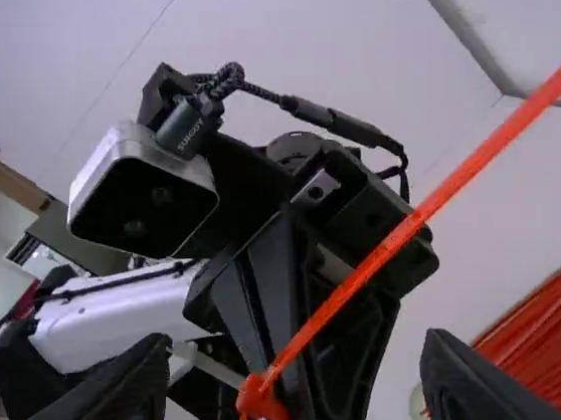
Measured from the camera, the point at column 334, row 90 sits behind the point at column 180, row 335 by 46.4 cm.
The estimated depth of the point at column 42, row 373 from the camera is 30.8 cm.
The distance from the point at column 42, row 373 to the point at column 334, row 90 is 65.3 cm.
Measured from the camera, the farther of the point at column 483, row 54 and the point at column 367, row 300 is the point at column 483, row 54.
